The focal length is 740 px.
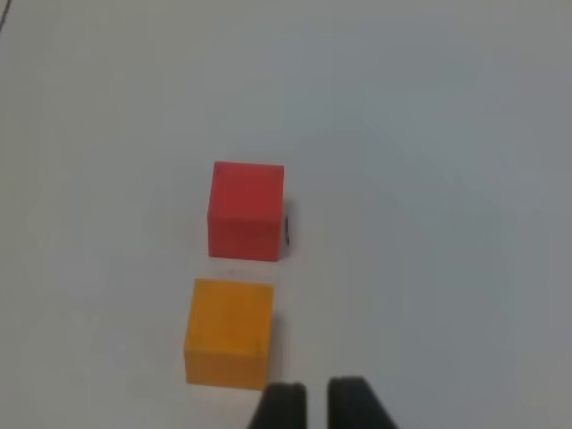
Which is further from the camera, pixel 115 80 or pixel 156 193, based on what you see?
pixel 115 80

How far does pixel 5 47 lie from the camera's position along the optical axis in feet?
1.76

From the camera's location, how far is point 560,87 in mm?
553

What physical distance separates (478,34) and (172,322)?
344mm

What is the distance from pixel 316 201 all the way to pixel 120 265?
0.13 m

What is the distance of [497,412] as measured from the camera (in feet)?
1.26

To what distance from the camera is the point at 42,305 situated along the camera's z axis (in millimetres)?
405

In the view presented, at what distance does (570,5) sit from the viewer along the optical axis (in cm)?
62.1

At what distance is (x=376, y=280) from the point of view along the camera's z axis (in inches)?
17.02

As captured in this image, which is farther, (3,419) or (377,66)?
(377,66)

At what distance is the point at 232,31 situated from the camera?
22.44 inches

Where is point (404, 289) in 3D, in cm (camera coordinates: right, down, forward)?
(6.8, 4.3, 42.9)

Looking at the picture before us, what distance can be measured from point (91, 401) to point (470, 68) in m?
0.36

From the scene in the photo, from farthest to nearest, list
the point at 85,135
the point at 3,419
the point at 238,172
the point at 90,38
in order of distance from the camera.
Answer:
the point at 90,38 > the point at 85,135 > the point at 238,172 > the point at 3,419

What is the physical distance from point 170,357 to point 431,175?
209 mm

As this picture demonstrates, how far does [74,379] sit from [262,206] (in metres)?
0.13

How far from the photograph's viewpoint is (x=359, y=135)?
1.668 ft

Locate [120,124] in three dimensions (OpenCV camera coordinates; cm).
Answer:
(-11.0, -6.0, 49.8)

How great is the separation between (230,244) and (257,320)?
2.72 inches

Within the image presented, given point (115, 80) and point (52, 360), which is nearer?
point (52, 360)

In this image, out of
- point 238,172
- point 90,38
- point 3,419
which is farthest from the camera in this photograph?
point 90,38

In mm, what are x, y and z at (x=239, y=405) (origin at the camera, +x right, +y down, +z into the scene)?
(-24, 97, 377)

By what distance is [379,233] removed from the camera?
0.45 m
